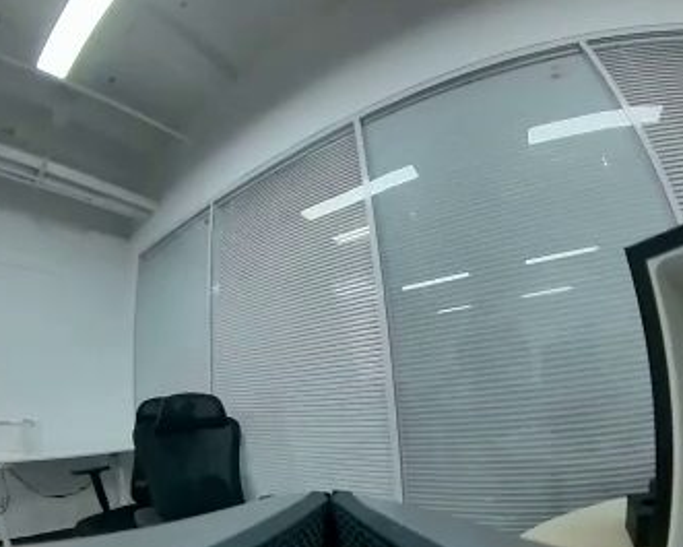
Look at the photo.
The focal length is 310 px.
camera-to-spot at pixel 52,265 distance	6.8 feet
camera-to-spot at pixel 615,283 distance	2.7 feet
distance from camera to the spot at pixel 300,461	3.9 feet
